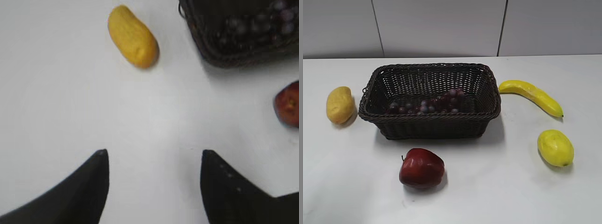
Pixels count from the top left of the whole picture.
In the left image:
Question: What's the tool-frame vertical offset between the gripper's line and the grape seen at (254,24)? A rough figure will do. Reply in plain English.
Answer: Nudge it 0.06 m up.

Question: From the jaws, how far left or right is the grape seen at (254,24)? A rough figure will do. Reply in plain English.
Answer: That's 0.16 m right.

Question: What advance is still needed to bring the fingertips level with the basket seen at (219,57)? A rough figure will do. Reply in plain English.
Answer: 0.19 m forward.

